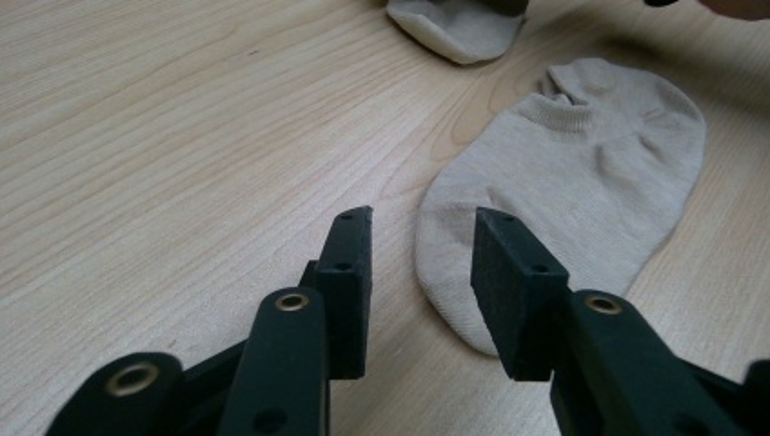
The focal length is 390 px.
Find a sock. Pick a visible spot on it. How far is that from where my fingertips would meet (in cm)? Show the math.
Where the fingertips would meet: pixel (420, 240), depth ≈ 11.2 cm
Sock: pixel (582, 162), depth ≈ 17.2 cm
Ahead = object depth - fingertip depth = 17.2 - 11.2 = 6.0 cm
Right of the fingertips ≈ 7.7 cm
Down from the fingertips ≈ -3.1 cm
Straight-line distance = √(ahead² + right² + down²) = √(6.0² + 7.7² + (-3.1)²) = 10.2 cm
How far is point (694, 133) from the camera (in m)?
0.185
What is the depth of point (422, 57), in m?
0.211
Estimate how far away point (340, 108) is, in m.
0.184
